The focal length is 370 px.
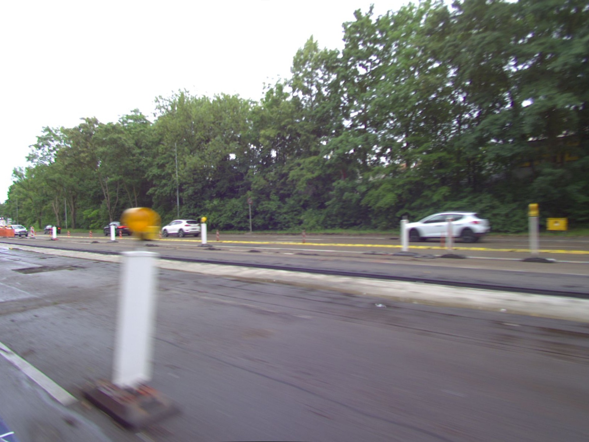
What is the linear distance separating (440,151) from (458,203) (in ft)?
10.6

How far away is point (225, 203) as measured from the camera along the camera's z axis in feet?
121

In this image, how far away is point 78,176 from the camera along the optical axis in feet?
200

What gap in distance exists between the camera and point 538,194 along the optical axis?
21580 millimetres

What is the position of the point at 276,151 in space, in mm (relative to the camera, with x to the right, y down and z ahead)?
(-2021, -7490, 40531)

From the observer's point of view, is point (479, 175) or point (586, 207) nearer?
point (586, 207)

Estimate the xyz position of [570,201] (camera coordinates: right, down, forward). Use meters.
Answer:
(16.00, -1.12, 22.64)

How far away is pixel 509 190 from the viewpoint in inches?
932

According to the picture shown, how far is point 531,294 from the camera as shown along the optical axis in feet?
22.9

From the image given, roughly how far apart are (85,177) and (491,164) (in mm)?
65776

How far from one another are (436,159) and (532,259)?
17281mm

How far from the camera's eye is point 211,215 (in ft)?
118

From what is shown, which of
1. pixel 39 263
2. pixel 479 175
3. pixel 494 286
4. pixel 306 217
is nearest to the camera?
pixel 494 286

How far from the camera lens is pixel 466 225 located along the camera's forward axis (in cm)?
1870

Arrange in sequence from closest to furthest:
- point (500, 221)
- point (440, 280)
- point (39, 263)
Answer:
point (440, 280), point (39, 263), point (500, 221)

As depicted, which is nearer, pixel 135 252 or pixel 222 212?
pixel 135 252

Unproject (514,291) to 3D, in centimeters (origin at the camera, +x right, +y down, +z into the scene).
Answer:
(412, 129, 723)

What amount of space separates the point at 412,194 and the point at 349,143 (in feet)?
19.2

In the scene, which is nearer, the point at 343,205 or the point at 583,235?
the point at 583,235

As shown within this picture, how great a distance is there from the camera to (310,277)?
955 centimetres

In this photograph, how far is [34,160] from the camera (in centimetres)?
5525

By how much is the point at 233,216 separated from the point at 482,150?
21.5m

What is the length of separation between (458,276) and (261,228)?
26051mm
